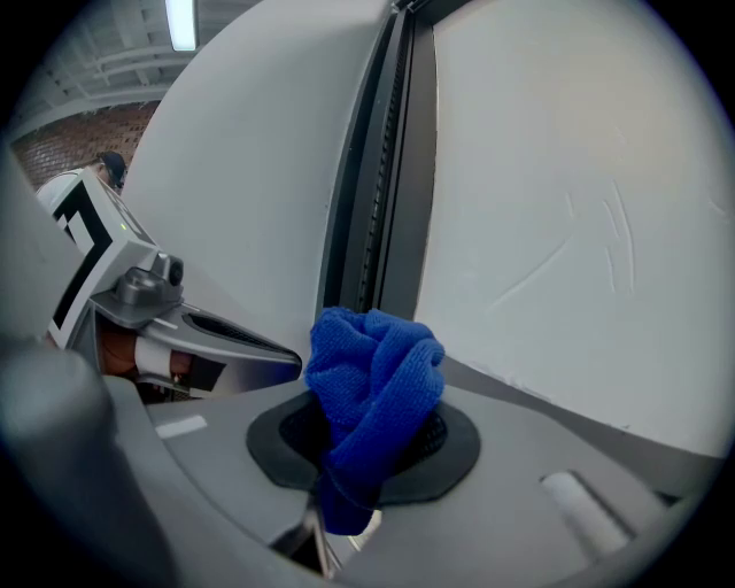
The actual distance between point (291, 369) and point (463, 198) is close to 22.5 centimeters.
Point (291, 369) appears at a camera distance of 11.1 centimeters.
The picture puts point (366, 369) at a depth of 7.5 centimeters.
Measured from the camera, point (464, 276) is 15.8 centimeters away.
